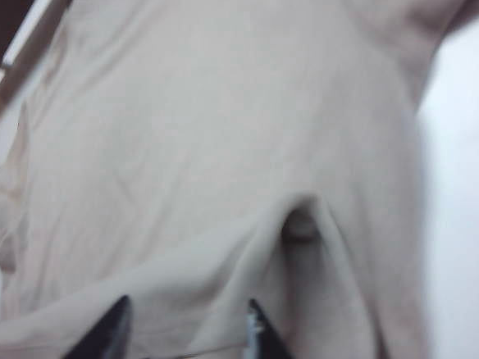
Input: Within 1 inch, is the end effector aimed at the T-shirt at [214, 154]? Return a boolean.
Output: false
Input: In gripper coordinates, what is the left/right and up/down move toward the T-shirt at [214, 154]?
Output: right by 0.1 centimeters, down by 3.6 centimeters
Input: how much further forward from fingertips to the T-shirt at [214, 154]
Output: approximately 13.7 centimeters
